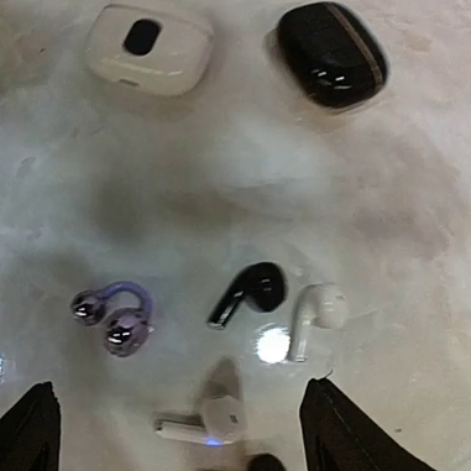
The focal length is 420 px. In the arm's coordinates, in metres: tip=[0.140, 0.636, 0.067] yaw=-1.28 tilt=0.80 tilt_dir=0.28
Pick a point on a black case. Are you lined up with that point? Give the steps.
Black case: at (331, 53)
Spot straight below the gripper: (179, 385)
Error right in the image ≈ 0.068 m
Error up in the image ≈ 0.128 m
Image right, in the arm's axes = (cos(yaw), sin(yaw)) = (cos(-1.28), sin(-1.28)) = (0.287, -0.958)
Image up, in the arm's axes = (-sin(yaw), cos(yaw)) = (0.958, 0.287)
Move = error right · image right + error up · image up = 0.068 · (0.287, -0.958) + 0.128 · (0.958, 0.287) = (0.142, -0.028) m
Goal = tip + move = (0.140, 0.636) + (0.142, -0.028) = (0.282, 0.608) m
Distance to move = √(0.142² + (-0.028)²) = 0.145 m
Lined up (within 0.02 m)? 0.145 ≥ 0.02, so no
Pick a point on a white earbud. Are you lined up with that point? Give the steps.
White earbud: at (320, 308)
Spot straight below the gripper: (179, 385)
Error right in the image ≈ 0.053 m
Error up in the image ≈ 0.026 m
Image right, in the arm's axes = (cos(yaw), sin(yaw)) = (cos(-1.28), sin(-1.28)) = (0.287, -0.958)
Image up, in the arm's axes = (-sin(yaw), cos(yaw)) = (0.958, 0.287)
Move = error right · image right + error up · image up = 0.053 · (0.287, -0.958) + 0.026 · (0.958, 0.287) = (0.040, -0.043) m
Goal = tip + move = (0.140, 0.636) + (0.040, -0.043) = (0.180, 0.593) m
Distance to move = √(0.040² + (-0.043)²) = 0.059 m
Lined up (within 0.02 m)? 0.059 ≥ 0.02, so no
